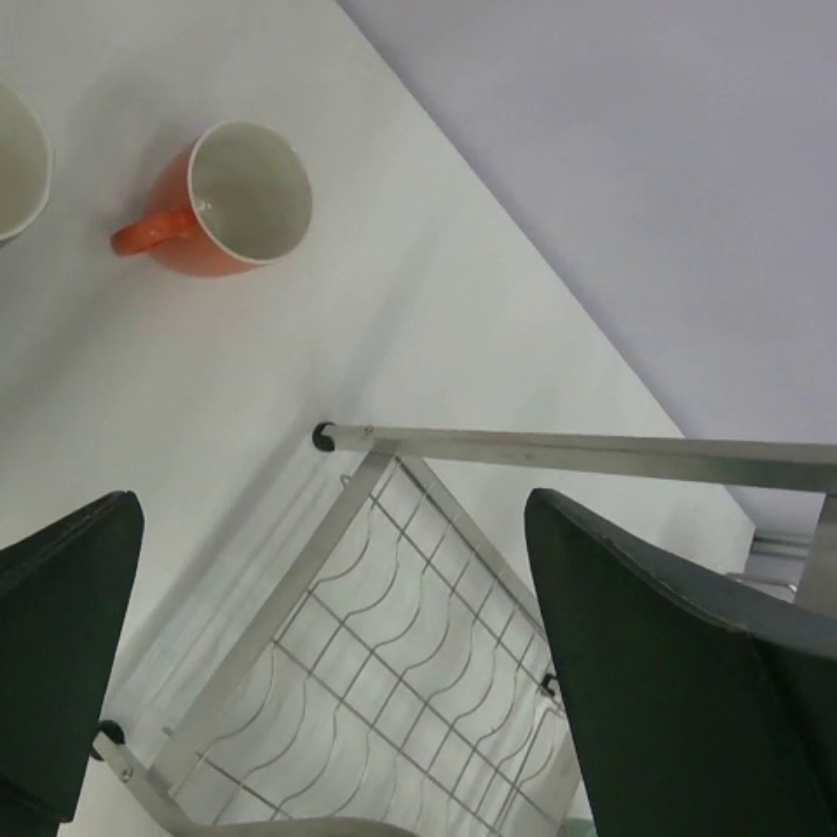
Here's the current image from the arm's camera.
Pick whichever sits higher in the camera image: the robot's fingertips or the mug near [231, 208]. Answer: the mug near [231, 208]
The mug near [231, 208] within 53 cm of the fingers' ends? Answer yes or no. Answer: yes
